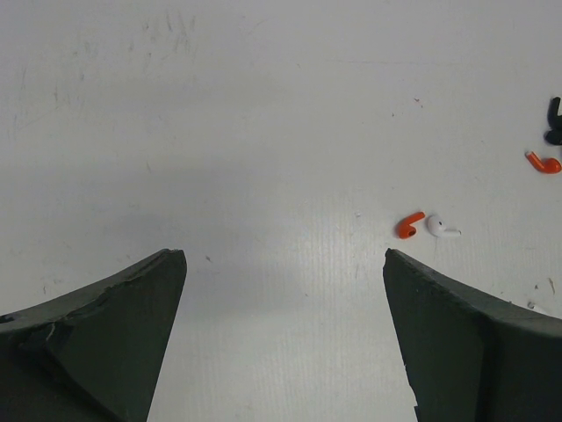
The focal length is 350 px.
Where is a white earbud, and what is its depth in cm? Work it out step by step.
Position in the image: (437, 229)
Endpoints: (428, 220), (452, 237)
Span in the image = √((452 - 428)² + (237 - 220)²) = 29 px
Actual span ≈ 2.8 cm
Depth = focal length × actual span / span in the image = 350 × 2.8 / 29 = 33.8 cm
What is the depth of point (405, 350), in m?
0.122
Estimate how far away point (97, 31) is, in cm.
29.0
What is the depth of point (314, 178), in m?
0.304
